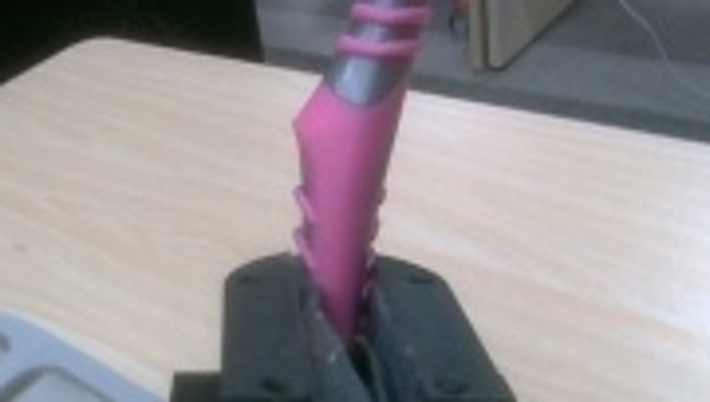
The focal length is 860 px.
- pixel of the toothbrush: <353, 151>
